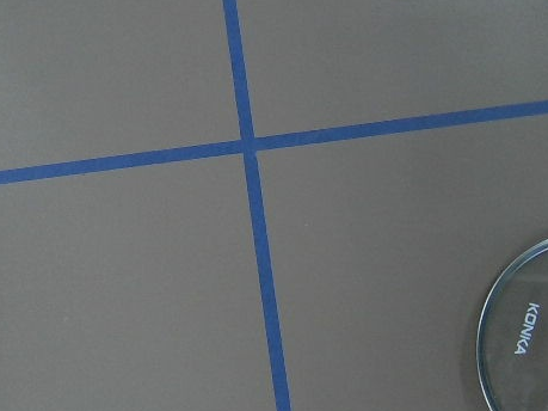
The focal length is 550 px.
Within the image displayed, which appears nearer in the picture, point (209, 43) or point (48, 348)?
point (48, 348)

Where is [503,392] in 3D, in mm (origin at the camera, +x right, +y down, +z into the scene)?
(159, 130, 392)

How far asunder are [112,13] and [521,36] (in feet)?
1.007

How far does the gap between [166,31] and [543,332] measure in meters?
0.350

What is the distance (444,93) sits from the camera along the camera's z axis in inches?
16.63

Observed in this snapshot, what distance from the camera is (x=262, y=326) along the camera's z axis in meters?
0.392

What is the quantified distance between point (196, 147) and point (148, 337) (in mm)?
142

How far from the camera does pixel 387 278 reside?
40.1 cm

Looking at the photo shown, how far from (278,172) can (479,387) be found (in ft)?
0.679

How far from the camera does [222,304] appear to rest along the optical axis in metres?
0.393

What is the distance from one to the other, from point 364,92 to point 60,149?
0.752ft

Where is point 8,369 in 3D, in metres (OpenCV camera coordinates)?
(-0.188, 0.117, 0.379)

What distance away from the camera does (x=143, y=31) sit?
0.418 meters

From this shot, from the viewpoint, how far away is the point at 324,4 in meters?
0.428

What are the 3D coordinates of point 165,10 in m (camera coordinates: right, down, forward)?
(-0.082, -0.148, 0.422)

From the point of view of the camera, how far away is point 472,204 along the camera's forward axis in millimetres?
412

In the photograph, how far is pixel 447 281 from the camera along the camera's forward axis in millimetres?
403

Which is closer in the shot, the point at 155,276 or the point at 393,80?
the point at 155,276

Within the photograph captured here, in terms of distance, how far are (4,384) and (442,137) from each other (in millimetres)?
362

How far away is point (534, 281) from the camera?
40.5 centimetres
